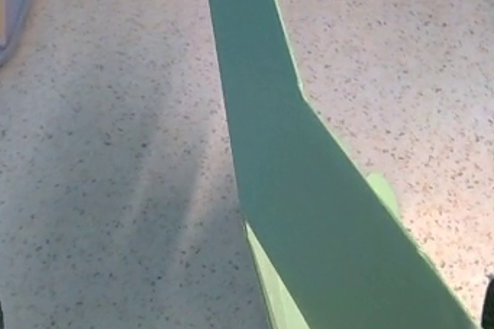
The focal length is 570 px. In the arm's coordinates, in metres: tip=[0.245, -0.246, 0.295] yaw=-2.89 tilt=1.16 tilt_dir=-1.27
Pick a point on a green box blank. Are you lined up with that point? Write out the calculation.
Green box blank: pixel (328, 248)
Going straight down, the gripper lands: below the image
Error right in the image ≈ 0.015 m
Error up in the image ≈ 0.005 m
Image right, in the arm's axes = (cos(yaw), sin(yaw)) = (cos(-2.89), sin(-2.89)) = (-0.969, -0.249)
Image up, in the arm's axes = (-sin(yaw), cos(yaw)) = (0.249, -0.969)
Move = error right × image right + error up × image up = 0.015 × (-0.969, -0.249) + 0.005 × (0.249, -0.969) = (-0.013, -0.009) m
Goal = tip + move = (0.245, -0.246) + (-0.013, -0.009) = (0.232, -0.255) m
Length of the move = √((-0.013)² + (-0.009)²) = 0.016 m
Lined up (within 0.02 m)? 0.016 < 0.02, so yes
